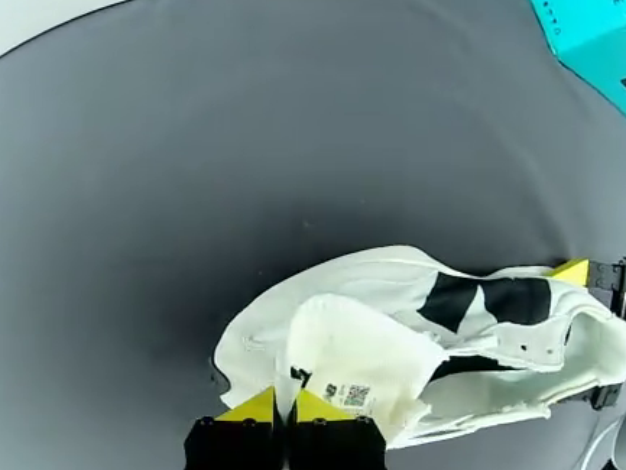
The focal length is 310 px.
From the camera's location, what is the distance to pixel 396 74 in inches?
7.70

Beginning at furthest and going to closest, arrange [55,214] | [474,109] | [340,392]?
[474,109] > [55,214] > [340,392]

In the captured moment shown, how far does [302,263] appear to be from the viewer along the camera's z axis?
0.19m

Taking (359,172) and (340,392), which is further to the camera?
(359,172)

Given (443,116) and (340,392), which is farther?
(443,116)

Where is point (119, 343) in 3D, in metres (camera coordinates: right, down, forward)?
(-0.141, 0.076, 0.180)

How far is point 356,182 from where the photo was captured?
0.638ft

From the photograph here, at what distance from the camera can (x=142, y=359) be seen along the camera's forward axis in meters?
0.18

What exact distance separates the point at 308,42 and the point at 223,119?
84 millimetres

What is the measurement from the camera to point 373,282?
0.544ft

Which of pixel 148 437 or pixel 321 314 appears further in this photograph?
pixel 148 437

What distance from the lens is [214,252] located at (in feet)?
0.61

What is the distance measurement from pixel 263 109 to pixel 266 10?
0.09 meters

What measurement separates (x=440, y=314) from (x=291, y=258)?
100 mm

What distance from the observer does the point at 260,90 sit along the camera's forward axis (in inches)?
7.31

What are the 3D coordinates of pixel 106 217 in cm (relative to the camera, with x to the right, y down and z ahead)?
(-14.1, -1.6, 17.6)

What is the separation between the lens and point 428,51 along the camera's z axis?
198 millimetres

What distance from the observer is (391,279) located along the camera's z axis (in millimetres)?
168

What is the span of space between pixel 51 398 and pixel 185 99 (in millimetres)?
285

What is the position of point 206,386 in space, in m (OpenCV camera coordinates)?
(-0.075, 0.107, 0.188)

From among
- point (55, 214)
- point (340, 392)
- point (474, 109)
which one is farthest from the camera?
point (474, 109)

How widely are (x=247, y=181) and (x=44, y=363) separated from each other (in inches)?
9.42

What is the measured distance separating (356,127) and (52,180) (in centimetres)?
22.8
